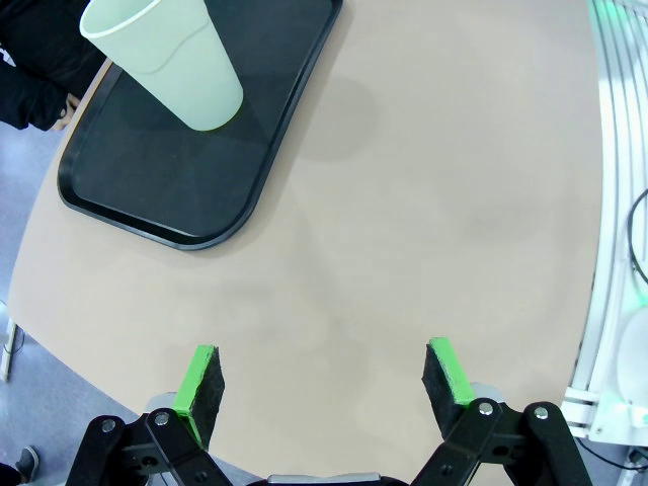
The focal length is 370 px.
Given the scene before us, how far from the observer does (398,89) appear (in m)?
0.312

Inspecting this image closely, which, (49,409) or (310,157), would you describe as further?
(49,409)

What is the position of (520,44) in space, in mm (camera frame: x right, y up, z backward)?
(209, 218, -306)

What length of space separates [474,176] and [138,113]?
34.9cm

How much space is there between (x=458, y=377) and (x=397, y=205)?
201 millimetres

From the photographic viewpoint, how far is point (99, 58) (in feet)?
1.583

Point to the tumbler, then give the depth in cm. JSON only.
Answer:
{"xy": [166, 59], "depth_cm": 21.8}

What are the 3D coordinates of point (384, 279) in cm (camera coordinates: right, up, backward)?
(4.7, -2.4, -27.9)

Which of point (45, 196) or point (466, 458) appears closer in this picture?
point (466, 458)

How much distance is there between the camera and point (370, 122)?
30.9 cm

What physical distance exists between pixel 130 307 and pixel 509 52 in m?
0.454

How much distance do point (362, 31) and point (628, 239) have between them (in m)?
0.422

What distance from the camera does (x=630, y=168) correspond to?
1.276 ft

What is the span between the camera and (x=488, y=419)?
0.084 m

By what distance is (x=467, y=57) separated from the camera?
31.0cm

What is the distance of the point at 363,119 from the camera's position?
1.016 ft

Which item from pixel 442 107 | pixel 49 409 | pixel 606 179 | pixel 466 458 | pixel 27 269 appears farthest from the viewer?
pixel 49 409

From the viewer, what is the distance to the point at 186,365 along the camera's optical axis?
0.289 meters
